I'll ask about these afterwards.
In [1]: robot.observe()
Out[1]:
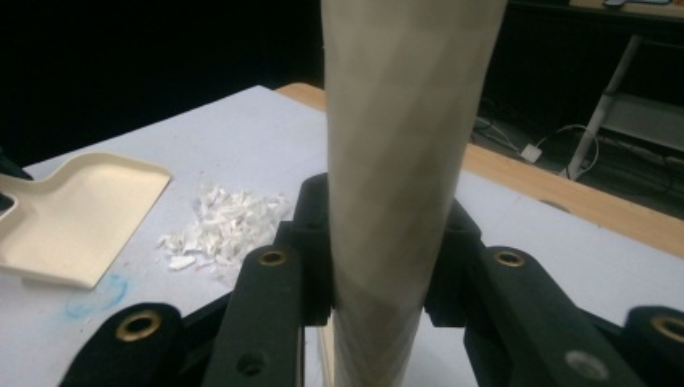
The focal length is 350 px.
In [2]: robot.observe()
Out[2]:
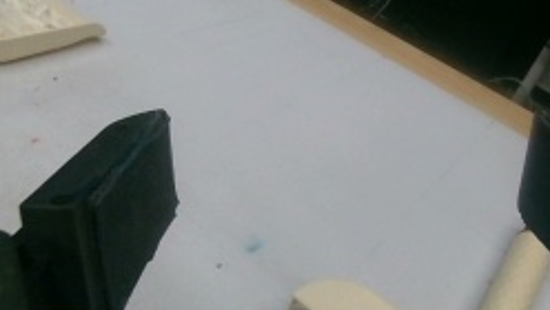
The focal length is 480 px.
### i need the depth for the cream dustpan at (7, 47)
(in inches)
12.6 inches.

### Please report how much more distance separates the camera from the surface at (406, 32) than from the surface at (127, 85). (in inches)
69.3 inches.

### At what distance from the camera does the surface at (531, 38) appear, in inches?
61.8 inches.

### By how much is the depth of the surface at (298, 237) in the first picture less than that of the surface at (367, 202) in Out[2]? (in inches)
8.8 inches.

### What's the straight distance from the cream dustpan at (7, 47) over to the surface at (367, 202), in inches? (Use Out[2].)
9.9 inches.

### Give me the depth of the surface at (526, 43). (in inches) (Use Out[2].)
62.3 inches.

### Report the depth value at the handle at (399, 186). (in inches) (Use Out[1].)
2.2 inches.

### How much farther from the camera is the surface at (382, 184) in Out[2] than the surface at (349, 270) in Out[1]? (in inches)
9.7 inches.

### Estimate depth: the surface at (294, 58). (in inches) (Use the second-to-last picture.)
59.7 inches.

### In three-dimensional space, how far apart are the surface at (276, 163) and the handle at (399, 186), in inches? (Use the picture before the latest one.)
16.8 inches.

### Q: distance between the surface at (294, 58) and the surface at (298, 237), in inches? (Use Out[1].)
61.7 inches.

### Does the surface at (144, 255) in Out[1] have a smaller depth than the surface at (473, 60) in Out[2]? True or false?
True.

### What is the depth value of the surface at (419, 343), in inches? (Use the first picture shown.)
10.4 inches.

